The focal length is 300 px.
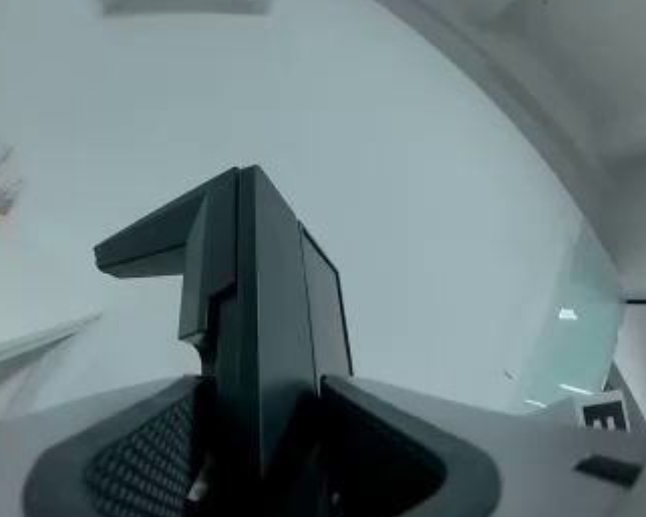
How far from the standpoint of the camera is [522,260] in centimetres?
136.1

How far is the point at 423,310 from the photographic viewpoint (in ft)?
3.719

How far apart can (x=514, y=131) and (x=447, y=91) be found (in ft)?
1.534

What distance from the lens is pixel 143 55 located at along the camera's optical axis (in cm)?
81.4

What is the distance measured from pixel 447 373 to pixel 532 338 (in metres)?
0.556

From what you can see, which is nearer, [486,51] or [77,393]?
[77,393]

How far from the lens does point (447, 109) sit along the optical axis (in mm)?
1272

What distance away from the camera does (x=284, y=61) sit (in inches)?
39.36

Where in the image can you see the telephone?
(260, 371)

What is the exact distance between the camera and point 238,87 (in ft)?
3.061

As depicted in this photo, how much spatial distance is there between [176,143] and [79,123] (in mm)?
350

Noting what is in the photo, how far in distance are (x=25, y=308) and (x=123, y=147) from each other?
610 mm

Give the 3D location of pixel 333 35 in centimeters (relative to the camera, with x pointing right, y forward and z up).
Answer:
(7.5, 108.5, 92.2)

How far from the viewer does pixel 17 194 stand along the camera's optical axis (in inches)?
25.75

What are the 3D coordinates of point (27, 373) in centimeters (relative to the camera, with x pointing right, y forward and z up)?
(-89.6, 64.9, -38.9)

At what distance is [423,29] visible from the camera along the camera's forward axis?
128.4cm

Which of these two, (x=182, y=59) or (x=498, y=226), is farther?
(x=498, y=226)

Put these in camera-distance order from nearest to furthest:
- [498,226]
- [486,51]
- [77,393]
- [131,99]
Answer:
[77,393], [131,99], [498,226], [486,51]
